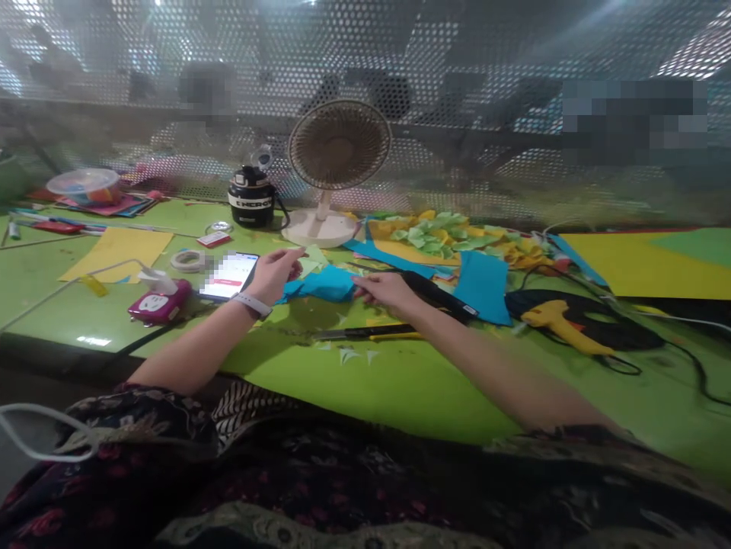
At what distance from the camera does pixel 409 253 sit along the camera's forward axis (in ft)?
2.019

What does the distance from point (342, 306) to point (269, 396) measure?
0.286 meters

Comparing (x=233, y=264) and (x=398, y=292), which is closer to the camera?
(x=398, y=292)

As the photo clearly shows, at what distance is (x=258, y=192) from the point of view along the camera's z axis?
0.511m

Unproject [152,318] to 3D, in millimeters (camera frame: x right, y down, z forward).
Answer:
(-317, 90, 281)

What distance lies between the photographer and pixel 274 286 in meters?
0.313

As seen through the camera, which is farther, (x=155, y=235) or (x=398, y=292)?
(x=155, y=235)

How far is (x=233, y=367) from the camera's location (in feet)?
0.923

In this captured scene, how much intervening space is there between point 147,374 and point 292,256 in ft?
0.865

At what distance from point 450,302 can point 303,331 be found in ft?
0.844

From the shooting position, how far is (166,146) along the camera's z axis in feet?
2.971

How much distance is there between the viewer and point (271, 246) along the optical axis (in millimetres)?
526

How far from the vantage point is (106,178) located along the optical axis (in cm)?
45.4

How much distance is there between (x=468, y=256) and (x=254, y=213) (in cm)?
50.4

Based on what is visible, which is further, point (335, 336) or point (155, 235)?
point (155, 235)

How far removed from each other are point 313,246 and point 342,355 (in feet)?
0.938

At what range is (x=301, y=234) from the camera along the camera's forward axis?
546 millimetres

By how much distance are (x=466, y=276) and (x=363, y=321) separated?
0.261 metres

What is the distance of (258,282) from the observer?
303 millimetres

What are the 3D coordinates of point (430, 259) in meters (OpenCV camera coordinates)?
(0.137, -0.044, 0.620)

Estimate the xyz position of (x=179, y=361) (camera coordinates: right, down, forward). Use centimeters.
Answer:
(-20.3, 13.2, 21.6)
